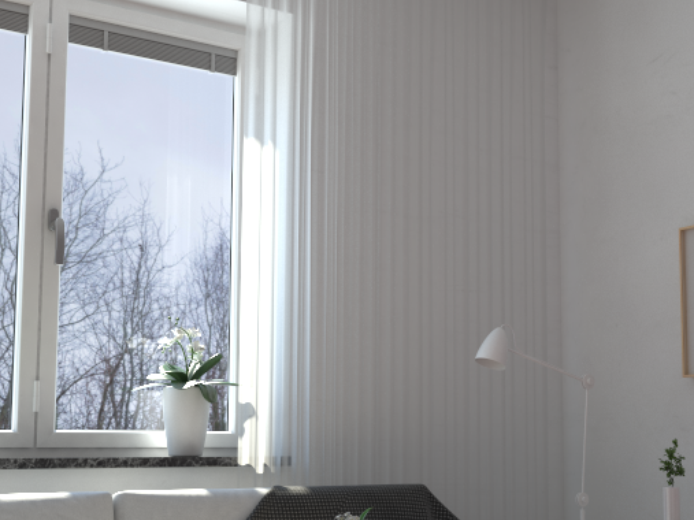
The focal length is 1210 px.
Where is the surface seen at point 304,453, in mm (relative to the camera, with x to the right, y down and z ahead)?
(-136, 629, 3952)

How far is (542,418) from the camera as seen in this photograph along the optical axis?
4492 millimetres

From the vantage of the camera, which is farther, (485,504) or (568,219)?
(568,219)

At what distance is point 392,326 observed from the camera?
13.7 feet

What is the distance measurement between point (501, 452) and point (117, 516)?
154 cm

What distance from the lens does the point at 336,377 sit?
13.4 feet

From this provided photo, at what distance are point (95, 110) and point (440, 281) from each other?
4.26ft

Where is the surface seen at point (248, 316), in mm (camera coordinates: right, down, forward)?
(-312, 184, 3946)

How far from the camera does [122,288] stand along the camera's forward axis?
160 inches

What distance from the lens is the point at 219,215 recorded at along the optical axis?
4.29 meters

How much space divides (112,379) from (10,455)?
0.40 metres

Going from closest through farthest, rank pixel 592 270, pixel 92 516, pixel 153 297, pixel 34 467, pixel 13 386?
1. pixel 92 516
2. pixel 34 467
3. pixel 13 386
4. pixel 153 297
5. pixel 592 270

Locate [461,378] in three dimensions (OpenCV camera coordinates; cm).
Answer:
(41, 42, 432)

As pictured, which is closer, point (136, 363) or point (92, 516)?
point (92, 516)

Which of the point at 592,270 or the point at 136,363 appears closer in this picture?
the point at 136,363

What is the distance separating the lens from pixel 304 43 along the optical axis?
13.7 feet

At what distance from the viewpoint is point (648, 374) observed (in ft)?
14.0

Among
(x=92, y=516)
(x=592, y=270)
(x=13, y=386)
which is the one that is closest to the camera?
(x=92, y=516)

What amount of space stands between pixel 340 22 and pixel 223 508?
1753mm

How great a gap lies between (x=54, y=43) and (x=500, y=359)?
1.74 meters

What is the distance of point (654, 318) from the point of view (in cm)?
428

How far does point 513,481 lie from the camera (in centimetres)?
438

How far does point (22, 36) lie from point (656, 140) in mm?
2188
